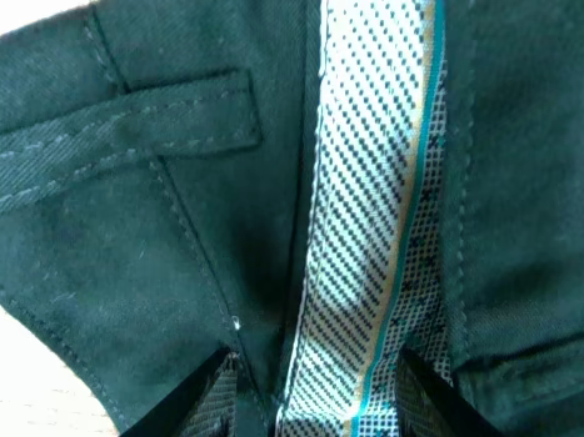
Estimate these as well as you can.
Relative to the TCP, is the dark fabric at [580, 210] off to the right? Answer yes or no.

yes

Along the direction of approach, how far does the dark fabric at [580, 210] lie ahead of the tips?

0.021 meters

